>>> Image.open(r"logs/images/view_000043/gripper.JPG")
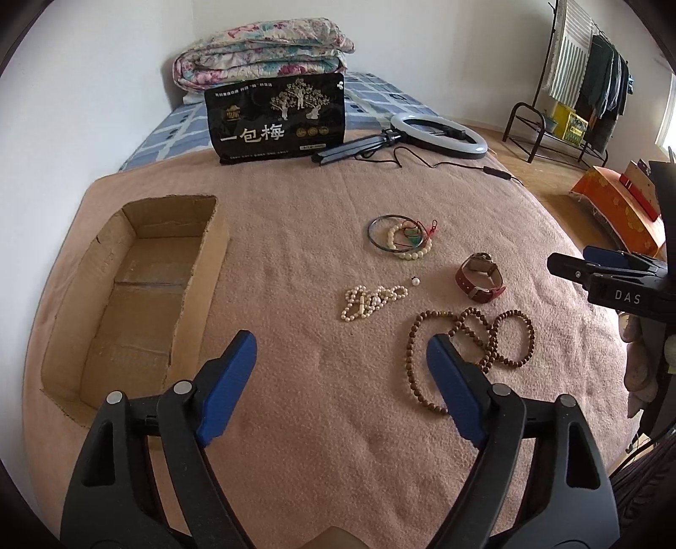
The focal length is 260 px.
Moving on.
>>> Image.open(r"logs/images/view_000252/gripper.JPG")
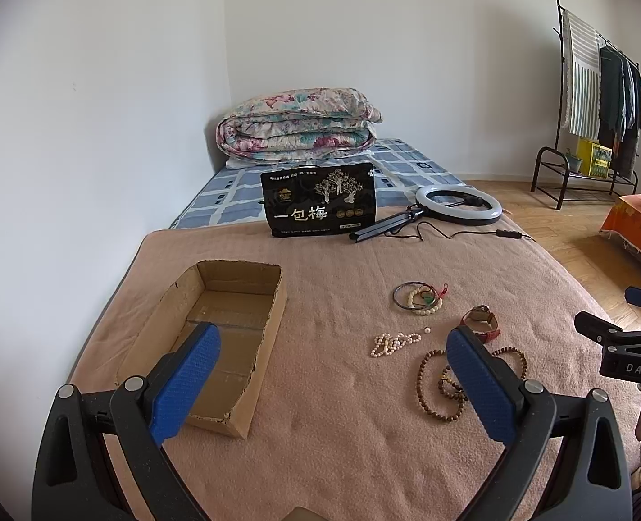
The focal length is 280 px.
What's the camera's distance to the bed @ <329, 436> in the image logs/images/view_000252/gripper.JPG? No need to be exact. Approximately 263 mm
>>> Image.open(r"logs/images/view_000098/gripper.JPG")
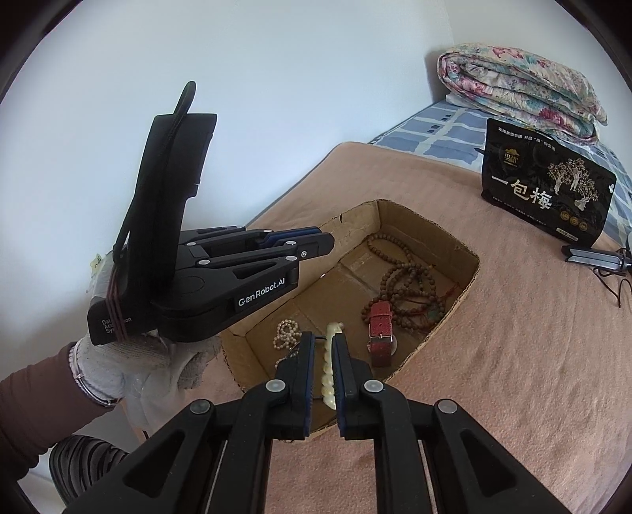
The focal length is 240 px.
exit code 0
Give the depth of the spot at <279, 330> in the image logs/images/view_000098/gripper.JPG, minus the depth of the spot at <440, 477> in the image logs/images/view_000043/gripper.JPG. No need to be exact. 135 mm
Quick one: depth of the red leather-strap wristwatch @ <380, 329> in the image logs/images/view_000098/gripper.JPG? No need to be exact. Approximately 203 mm
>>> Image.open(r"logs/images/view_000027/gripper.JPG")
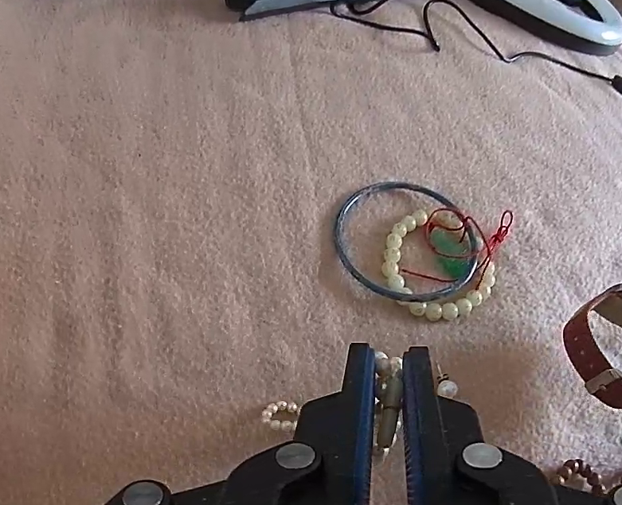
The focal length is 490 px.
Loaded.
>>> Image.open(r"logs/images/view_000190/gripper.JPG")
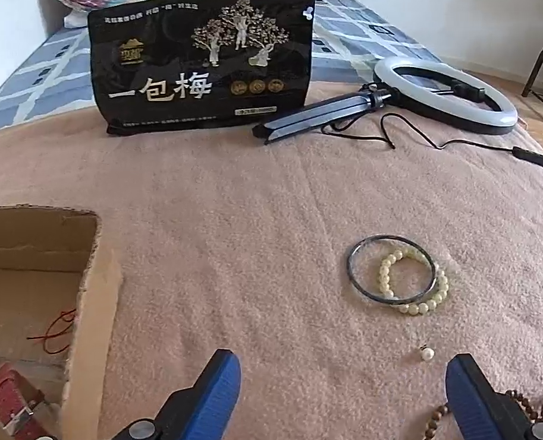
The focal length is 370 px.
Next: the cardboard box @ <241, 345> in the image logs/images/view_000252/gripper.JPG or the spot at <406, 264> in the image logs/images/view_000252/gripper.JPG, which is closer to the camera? The cardboard box @ <241, 345> in the image logs/images/view_000252/gripper.JPG
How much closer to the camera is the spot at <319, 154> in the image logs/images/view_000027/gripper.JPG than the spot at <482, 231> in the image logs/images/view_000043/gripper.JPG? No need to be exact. 84 mm
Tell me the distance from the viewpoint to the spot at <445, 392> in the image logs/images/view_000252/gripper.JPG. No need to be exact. Approximately 288 mm
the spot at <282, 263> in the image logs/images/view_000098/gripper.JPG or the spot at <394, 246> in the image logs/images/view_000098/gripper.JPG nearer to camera The spot at <282, 263> in the image logs/images/view_000098/gripper.JPG
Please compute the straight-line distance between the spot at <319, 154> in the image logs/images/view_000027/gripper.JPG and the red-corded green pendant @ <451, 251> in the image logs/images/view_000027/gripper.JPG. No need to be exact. Approximately 85 mm
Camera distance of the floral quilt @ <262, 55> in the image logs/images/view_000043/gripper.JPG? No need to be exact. Approximately 748 mm
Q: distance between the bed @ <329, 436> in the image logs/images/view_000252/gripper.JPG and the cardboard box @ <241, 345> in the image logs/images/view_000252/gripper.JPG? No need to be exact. Approximately 178 mm
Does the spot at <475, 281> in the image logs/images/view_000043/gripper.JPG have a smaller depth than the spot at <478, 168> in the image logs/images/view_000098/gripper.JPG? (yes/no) Yes
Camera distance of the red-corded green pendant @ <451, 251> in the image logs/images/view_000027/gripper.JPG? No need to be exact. Approximately 238 mm
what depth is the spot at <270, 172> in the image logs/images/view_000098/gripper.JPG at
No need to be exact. Approximately 451 mm
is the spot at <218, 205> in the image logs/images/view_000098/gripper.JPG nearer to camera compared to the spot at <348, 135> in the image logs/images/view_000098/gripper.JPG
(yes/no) Yes
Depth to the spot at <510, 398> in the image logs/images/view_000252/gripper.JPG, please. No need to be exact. Approximately 61 mm
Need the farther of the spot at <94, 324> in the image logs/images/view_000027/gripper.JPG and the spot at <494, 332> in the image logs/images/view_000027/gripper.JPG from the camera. The spot at <494, 332> in the image logs/images/view_000027/gripper.JPG
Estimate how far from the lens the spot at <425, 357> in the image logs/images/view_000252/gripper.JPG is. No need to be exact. Approximately 332 mm
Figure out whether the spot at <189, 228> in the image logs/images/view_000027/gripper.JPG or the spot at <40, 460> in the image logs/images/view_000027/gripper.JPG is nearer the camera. The spot at <40, 460> in the image logs/images/view_000027/gripper.JPG
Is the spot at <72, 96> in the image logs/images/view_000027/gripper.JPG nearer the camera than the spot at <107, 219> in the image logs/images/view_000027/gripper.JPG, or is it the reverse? The spot at <107, 219> in the image logs/images/view_000027/gripper.JPG
